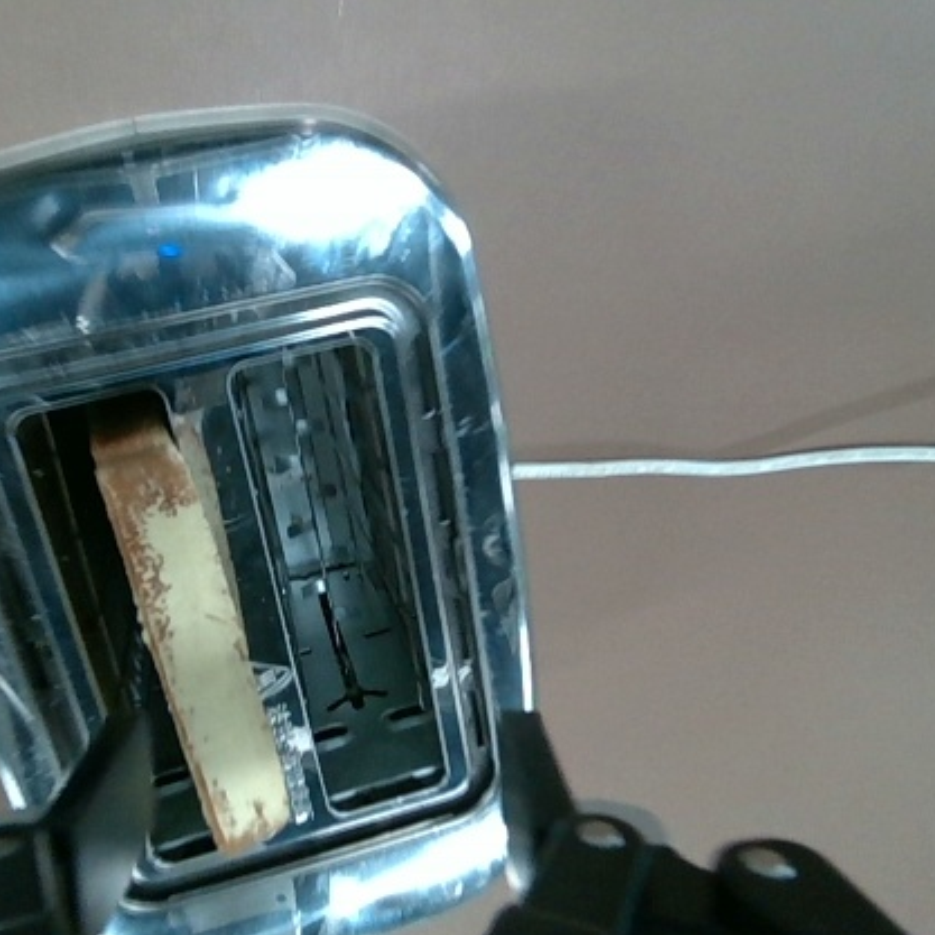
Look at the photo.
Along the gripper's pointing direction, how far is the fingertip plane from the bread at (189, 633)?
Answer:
roughly 2 in
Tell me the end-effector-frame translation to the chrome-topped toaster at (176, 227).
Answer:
left by 1 in / up by 4 in / forward by 2 in
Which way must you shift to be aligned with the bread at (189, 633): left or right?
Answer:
left
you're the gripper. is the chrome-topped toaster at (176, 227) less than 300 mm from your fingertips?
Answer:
yes
